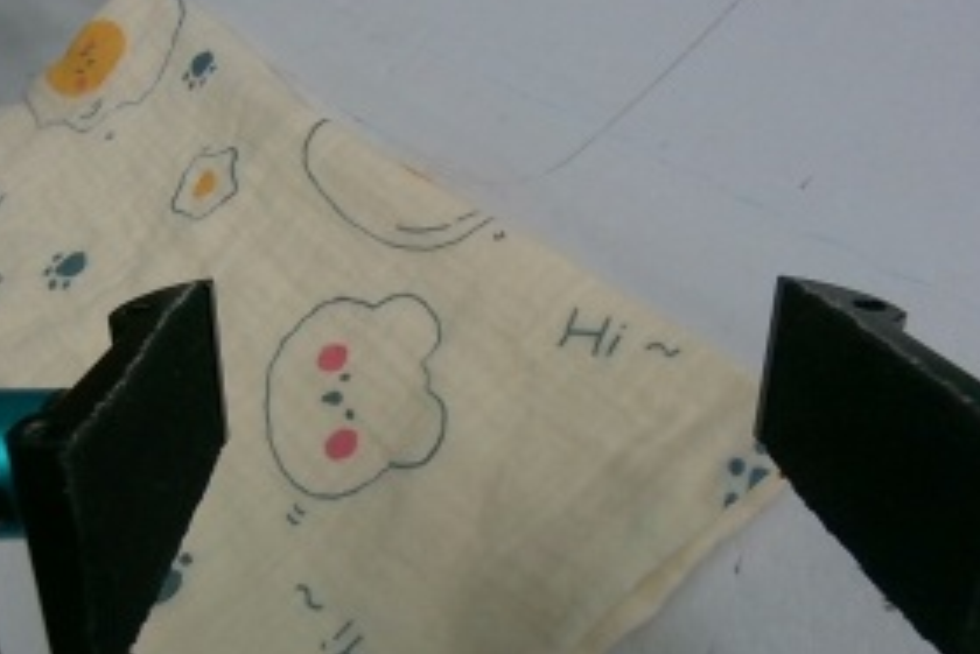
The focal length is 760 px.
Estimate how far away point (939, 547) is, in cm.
7.1
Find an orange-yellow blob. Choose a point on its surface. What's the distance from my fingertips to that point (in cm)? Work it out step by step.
Where the fingertips would meet: pixel (472, 341), depth ≈ 11.2 cm
Orange-yellow blob: pixel (82, 71), depth ≈ 30.4 cm
Ahead = object depth - fingertip depth = 30.4 - 11.2 = 19.2 cm
Right of the fingertips ≈ -14.1 cm
Down from the fingertips ≈ -9.7 cm
Distance = √(ahead² + right² + down²) = √(19.2² + (-14.1)² + (-9.7)²) = 25.7 cm
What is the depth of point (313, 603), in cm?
16.8
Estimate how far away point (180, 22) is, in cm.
29.4
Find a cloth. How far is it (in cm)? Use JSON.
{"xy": [491, 459], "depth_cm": 17.5}
